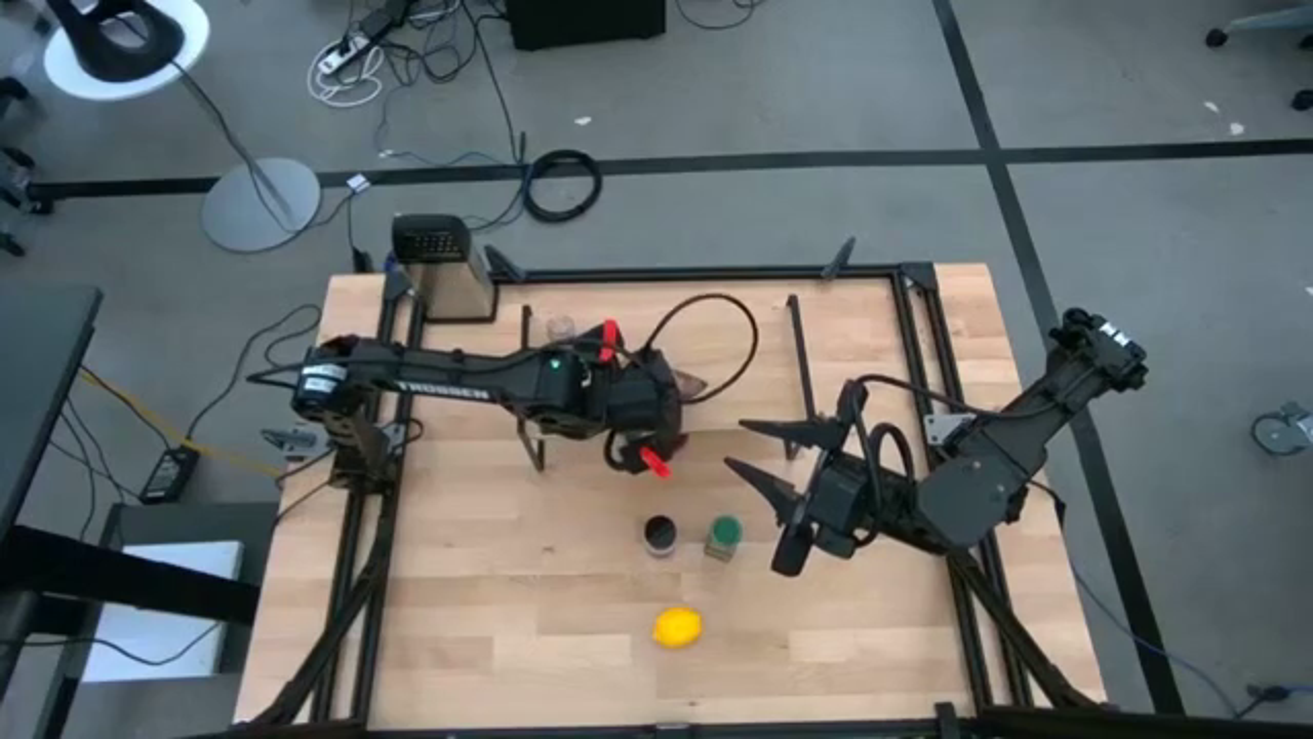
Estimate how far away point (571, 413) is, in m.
0.673
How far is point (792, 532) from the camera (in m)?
0.605
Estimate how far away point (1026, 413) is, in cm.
59.4
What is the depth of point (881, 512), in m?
0.559
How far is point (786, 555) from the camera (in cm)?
58.1
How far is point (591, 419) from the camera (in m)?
0.673
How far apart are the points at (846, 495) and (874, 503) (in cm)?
6.3
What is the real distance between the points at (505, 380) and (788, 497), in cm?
29.5
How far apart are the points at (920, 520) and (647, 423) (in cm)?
28.0
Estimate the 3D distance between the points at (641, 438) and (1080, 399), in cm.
46.1
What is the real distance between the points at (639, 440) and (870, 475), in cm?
32.2
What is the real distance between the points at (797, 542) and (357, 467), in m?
0.619
